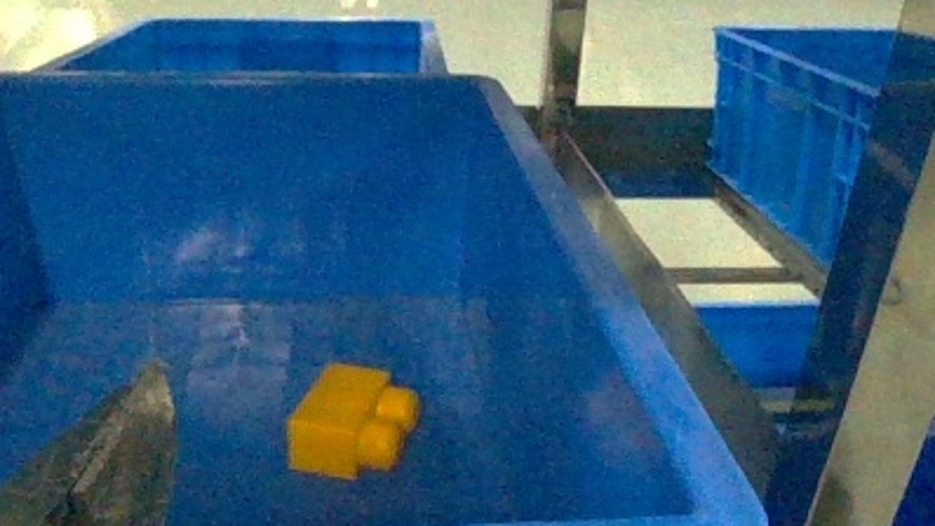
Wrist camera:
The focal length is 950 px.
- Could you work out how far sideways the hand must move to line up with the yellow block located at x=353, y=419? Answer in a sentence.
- Lining my fingers up with the yellow block located at x=353, y=419 takes a sideways move of 7.0 centimeters to the left.
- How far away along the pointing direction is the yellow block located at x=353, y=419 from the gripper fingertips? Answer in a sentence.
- The approach-axis offset between the TCP and the yellow block located at x=353, y=419 is 30.4 centimeters.
